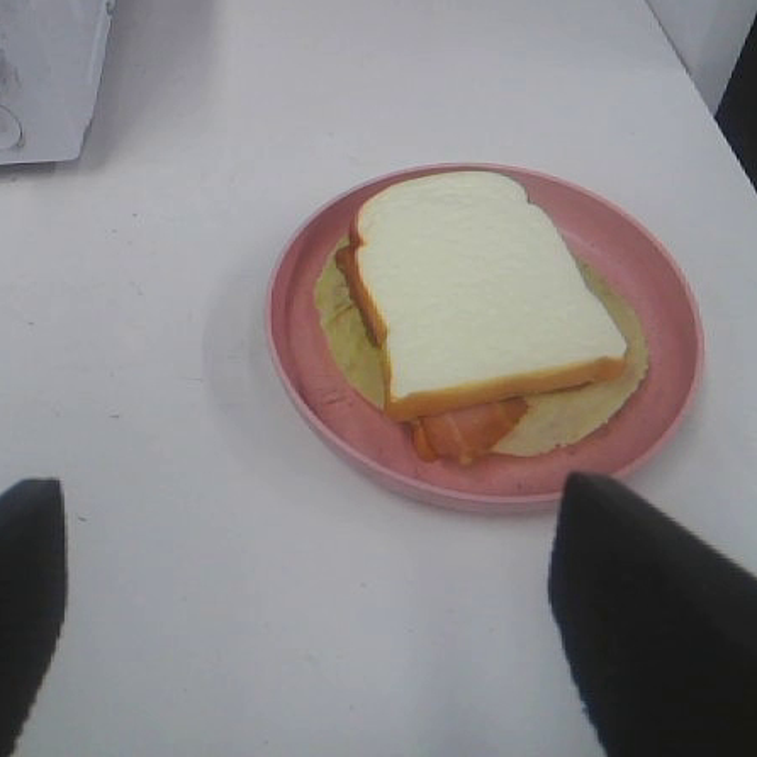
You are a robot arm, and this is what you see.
For the fingertips to be even with the sandwich @ (479, 291), the arm must advance 11 in.
To grasp the round pink plate @ (649, 282), the jaws have to slide right.
Lining my fingers up with the sandwich @ (479, 291) takes a sideways move of 3 in to the right.
The gripper's remaining advance to be level with the round pink plate @ (649, 282) is 12 in.
